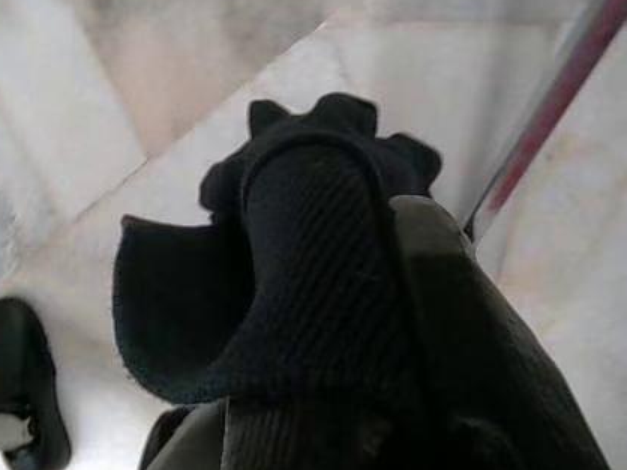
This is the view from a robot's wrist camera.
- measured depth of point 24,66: 0.627 metres.
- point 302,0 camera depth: 0.636 metres.
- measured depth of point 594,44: 0.393 metres.
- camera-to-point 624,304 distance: 0.635 metres.
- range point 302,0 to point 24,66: 0.303 metres.
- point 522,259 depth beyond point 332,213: 0.563 metres.
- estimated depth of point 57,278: 0.626 metres.
